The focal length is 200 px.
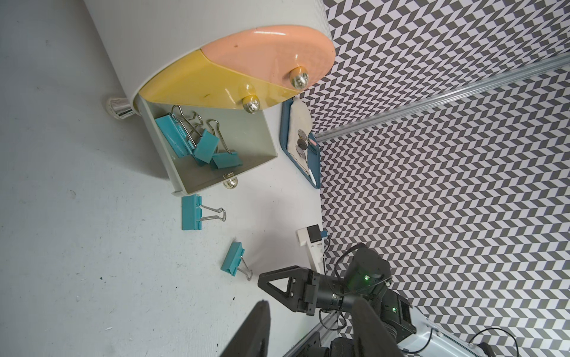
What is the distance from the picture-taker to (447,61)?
2.113ft

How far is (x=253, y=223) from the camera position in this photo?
0.454 m

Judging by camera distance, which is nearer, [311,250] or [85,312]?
[85,312]

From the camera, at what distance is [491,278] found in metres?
0.650

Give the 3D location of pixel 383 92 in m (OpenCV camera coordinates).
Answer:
(0.323, -0.338, 0.752)

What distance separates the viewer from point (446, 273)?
702 millimetres

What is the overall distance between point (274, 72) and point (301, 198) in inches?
20.51

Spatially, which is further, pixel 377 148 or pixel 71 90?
pixel 377 148

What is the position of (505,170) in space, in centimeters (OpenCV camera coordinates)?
(71.0, -5.8, 68.1)

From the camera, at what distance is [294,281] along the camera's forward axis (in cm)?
34.9

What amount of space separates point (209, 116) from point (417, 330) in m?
0.503

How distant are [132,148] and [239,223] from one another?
0.713ft

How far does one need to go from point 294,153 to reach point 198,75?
504mm

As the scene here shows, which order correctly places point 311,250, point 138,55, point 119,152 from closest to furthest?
1. point 138,55
2. point 119,152
3. point 311,250

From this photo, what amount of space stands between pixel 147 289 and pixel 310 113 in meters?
0.751

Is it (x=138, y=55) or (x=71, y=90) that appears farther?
(x=71, y=90)

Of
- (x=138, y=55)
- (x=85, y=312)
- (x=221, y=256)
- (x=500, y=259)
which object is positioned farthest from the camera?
(x=500, y=259)

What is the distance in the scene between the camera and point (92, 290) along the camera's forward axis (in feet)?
0.675

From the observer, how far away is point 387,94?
763 mm

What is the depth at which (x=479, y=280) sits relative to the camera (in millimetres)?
662

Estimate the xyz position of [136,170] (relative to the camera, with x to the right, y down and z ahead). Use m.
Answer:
(-0.211, -0.021, 0.259)

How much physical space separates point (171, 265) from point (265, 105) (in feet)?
0.908

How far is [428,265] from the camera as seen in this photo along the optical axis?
72.9 cm
